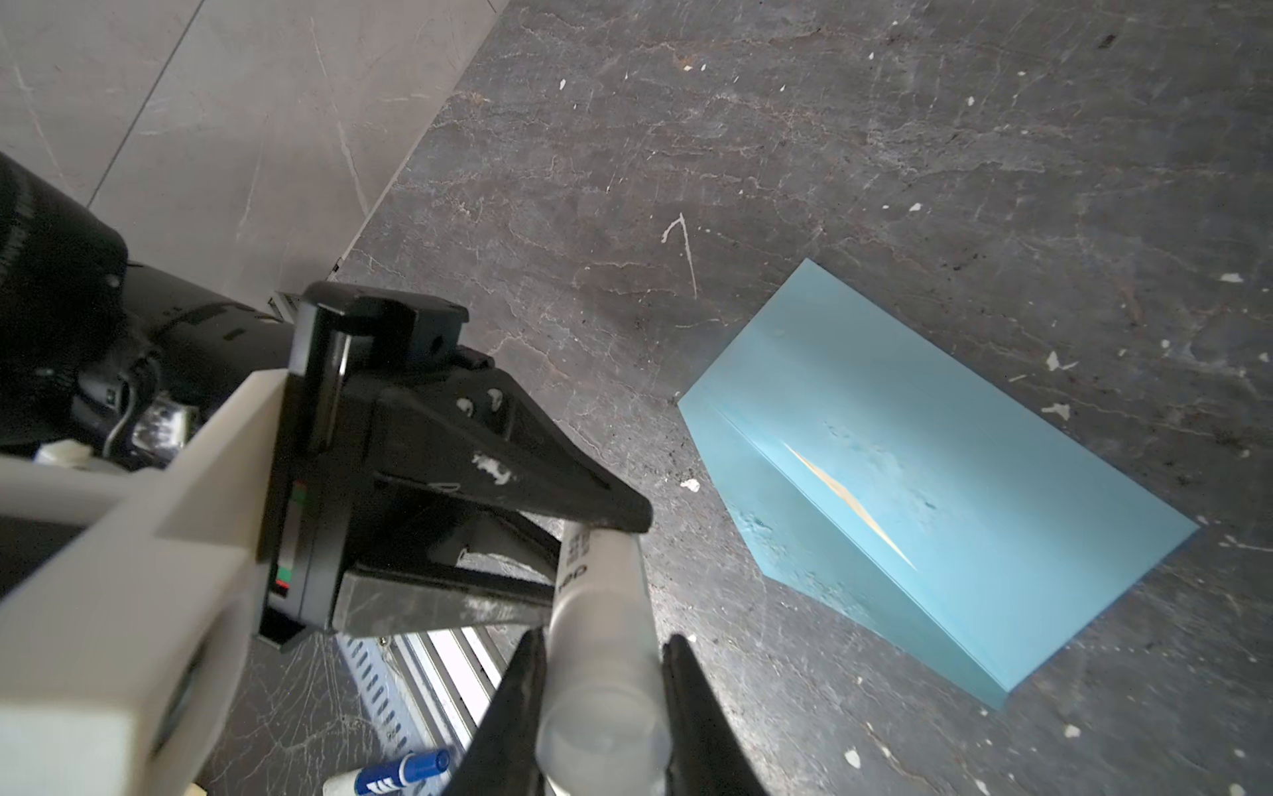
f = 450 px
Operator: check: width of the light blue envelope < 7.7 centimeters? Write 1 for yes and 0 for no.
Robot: 0
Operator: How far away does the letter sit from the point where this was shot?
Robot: Roughly 26.4 centimeters.
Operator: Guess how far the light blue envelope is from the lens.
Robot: Looks like 24.4 centimeters.
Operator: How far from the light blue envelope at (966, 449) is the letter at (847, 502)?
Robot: approx 6.6 centimeters
